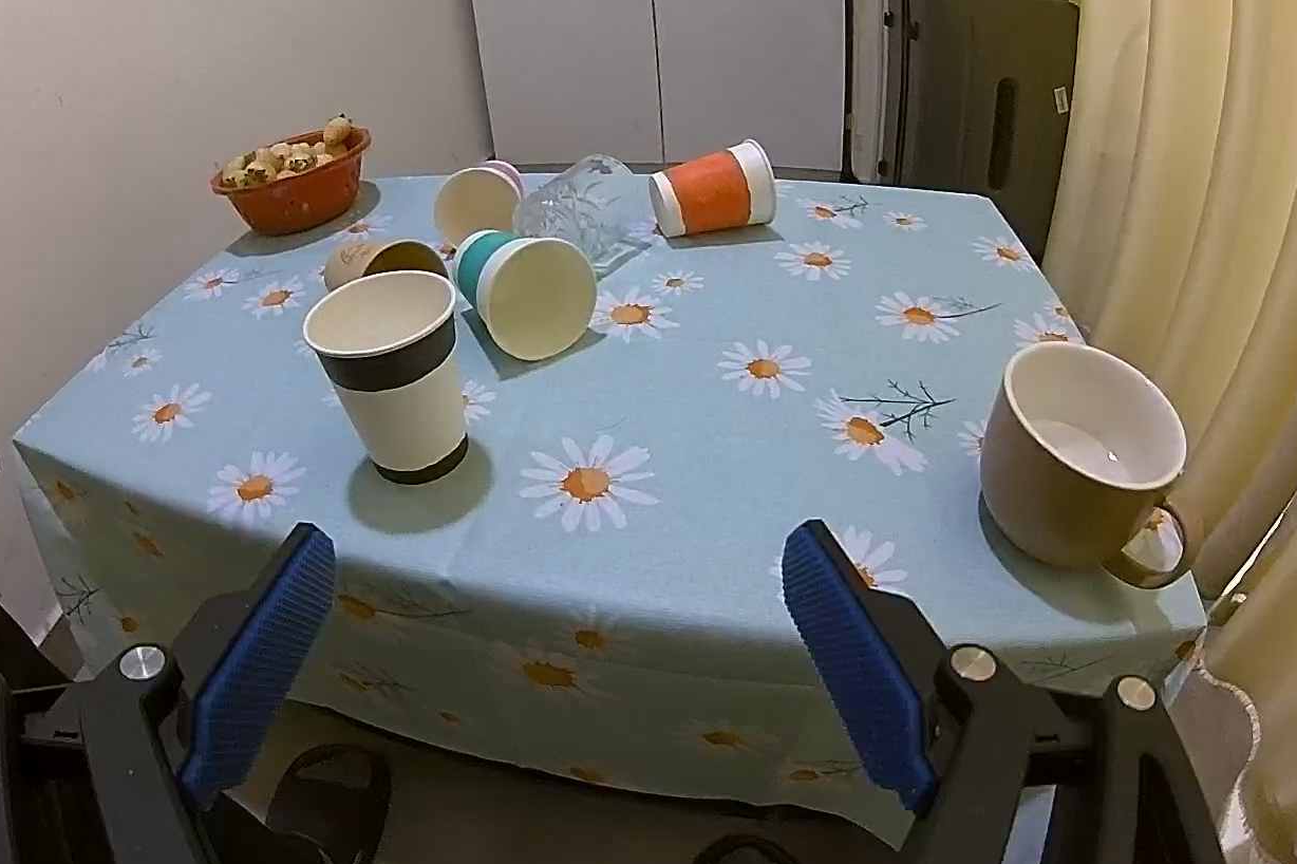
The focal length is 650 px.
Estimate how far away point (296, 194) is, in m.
0.597
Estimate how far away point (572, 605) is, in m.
0.259
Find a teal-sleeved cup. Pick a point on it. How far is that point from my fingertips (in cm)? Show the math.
Where the fingertips would meet: pixel (559, 542), depth ≈ 12.9 cm
Teal-sleeved cup: pixel (523, 292), depth ≈ 37.9 cm
Forward = object depth - fingertip depth = 37.9 - 12.9 = 25.0 cm
Right of the fingertips ≈ -1.9 cm
Down from the fingertips ≈ -7.8 cm
Distance = √(forward² + right² + down²) = √(25.0² + (-1.9)² + (-7.8)²) = 26.3 cm
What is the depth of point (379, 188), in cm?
71.5
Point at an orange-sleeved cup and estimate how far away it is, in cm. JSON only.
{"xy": [712, 189], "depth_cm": 48.6}
